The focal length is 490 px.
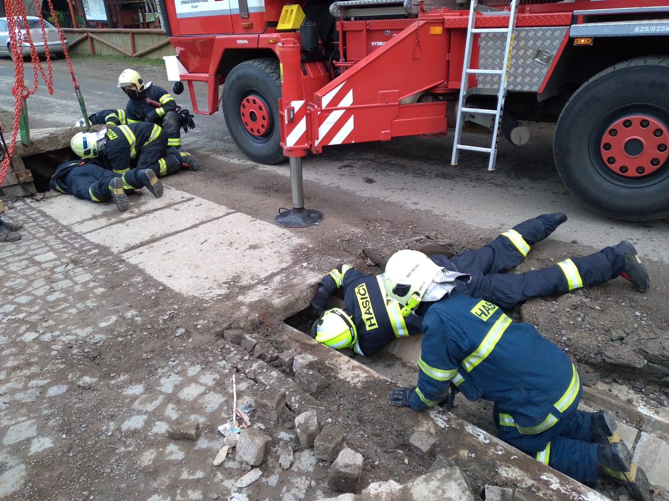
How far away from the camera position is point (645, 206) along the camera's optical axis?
388 centimetres

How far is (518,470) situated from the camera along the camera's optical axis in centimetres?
208

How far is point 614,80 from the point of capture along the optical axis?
146 inches

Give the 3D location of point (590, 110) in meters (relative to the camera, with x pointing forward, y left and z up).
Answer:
(3.86, -2.03, 1.12)

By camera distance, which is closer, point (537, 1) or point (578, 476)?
point (578, 476)

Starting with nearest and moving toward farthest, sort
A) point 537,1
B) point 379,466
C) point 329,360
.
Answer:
point 379,466 < point 329,360 < point 537,1

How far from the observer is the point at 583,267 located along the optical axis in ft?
10.8

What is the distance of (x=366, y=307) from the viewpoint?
10.5ft

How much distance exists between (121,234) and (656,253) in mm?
4523

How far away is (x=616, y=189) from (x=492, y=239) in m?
1.07

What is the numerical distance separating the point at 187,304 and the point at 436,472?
6.90 feet

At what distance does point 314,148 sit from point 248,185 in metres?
1.48

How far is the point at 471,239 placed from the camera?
409 cm

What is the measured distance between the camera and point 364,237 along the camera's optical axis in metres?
4.21

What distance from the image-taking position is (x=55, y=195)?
5602mm

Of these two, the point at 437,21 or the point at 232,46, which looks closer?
the point at 437,21

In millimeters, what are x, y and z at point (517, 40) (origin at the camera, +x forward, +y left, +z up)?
(3967, -1490, 1719)

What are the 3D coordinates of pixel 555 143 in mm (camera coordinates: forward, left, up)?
(4109, -1869, 907)

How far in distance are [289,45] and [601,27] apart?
2.39 meters

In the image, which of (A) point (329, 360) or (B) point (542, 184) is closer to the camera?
(A) point (329, 360)

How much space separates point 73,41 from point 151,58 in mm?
5514

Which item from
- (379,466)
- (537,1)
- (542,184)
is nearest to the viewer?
(379,466)

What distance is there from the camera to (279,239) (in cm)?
426
